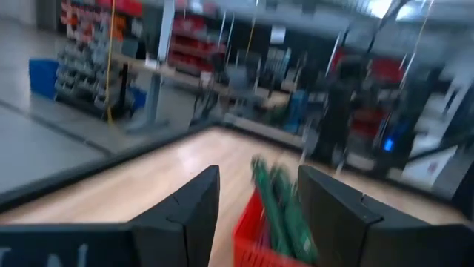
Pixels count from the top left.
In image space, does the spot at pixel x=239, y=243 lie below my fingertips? yes
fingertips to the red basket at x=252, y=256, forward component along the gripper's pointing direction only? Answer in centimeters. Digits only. 10.6
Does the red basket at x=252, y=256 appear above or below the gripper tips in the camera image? below
